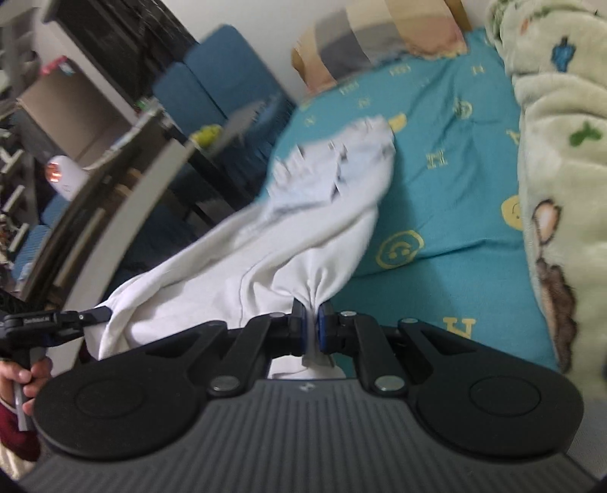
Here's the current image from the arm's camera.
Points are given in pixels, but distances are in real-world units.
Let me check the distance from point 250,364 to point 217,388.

11 millimetres

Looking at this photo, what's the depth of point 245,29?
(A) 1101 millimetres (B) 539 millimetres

A

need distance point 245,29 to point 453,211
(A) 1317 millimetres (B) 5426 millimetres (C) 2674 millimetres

A

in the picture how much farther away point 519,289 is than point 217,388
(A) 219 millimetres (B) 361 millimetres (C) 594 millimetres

A

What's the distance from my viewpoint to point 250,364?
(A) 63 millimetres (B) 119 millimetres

A

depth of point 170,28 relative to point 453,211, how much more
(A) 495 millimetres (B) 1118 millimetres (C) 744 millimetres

C

